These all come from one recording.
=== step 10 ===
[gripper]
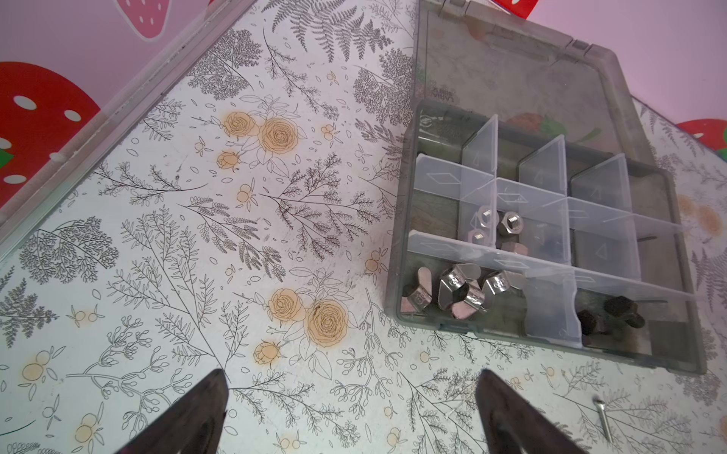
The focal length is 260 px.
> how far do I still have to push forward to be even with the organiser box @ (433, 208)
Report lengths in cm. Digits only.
19.2
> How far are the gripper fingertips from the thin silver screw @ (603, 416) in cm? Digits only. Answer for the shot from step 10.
31.2
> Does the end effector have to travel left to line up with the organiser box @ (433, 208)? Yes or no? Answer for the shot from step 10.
No
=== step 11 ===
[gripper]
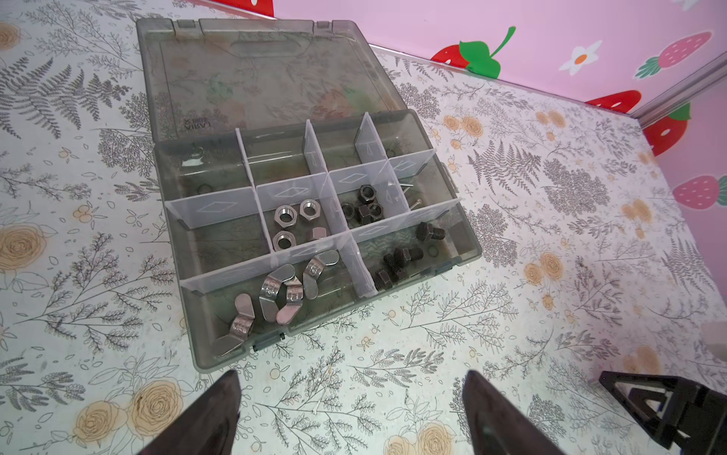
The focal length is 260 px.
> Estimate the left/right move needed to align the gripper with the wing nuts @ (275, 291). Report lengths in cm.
7.7 left
